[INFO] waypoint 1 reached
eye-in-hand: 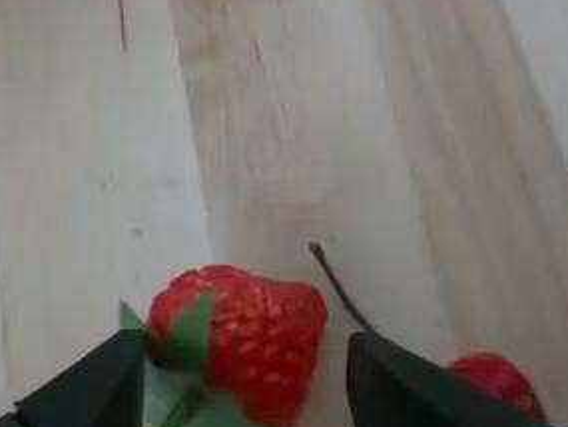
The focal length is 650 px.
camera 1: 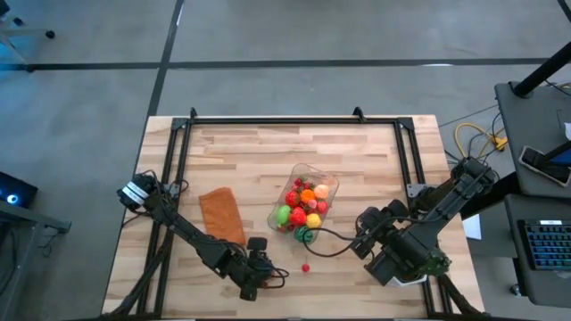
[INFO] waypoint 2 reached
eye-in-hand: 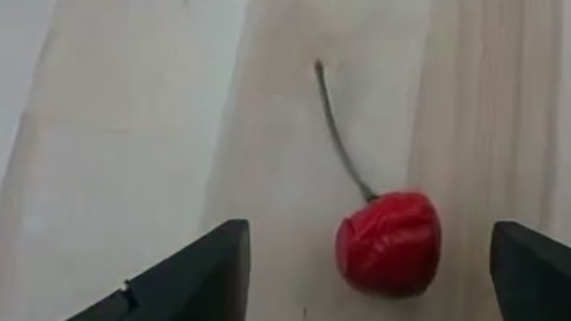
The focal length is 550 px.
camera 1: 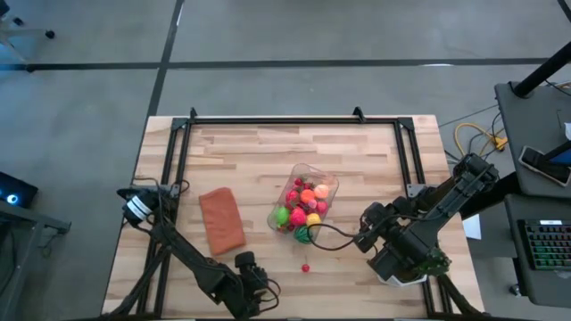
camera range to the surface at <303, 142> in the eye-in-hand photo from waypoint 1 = 14.3 cm.
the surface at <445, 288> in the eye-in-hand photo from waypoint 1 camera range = 13.6 cm.
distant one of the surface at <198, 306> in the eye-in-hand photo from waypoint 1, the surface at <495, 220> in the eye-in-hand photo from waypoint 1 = The surface at <495, 220> in the eye-in-hand photo from waypoint 1.
